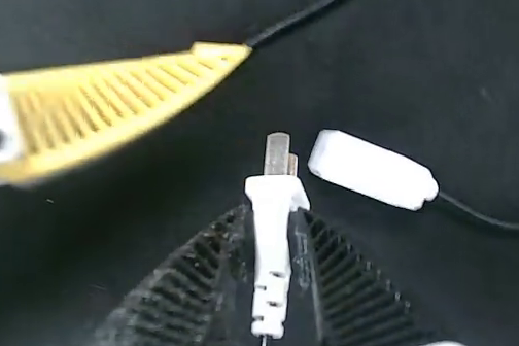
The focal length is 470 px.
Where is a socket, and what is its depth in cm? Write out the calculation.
Position in the image: (374, 170)
Edge pixels: (313, 148), (435, 195)
Apparent size = sqrt((435 - 313)**2 + (195 - 148)**2) = 131 px
True size ~ 5.7 cm
Depth = focal length * true size / apparent size = 470 * 5.7 / 131 = 20.5 cm
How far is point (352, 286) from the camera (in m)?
0.099
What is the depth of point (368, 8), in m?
0.219
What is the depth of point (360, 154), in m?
0.193
